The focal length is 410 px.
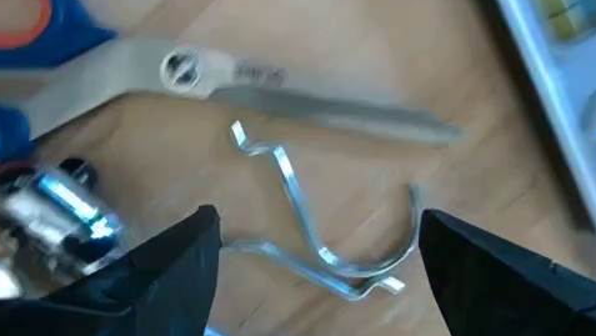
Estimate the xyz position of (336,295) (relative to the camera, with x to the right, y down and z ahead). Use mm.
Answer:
(13, 43, 140)

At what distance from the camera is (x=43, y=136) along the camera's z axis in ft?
0.406

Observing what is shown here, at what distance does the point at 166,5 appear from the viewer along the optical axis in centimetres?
12.5

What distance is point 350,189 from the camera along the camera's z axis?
0.136m

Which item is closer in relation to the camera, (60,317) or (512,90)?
(60,317)

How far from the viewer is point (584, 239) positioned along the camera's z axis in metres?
0.145

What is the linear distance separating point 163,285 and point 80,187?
59 mm

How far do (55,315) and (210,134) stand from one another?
3.62 inches

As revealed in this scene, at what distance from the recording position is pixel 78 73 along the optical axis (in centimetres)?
11.7

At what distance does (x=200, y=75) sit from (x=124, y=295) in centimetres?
8.0

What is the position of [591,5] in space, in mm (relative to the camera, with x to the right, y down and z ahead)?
(88, -49, 124)

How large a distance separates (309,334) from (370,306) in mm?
23

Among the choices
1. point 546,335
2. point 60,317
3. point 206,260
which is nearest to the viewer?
point 60,317

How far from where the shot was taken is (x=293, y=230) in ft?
0.446

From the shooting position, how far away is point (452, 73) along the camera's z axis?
136mm

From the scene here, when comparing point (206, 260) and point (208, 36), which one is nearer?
point (206, 260)

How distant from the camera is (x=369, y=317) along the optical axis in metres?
0.142
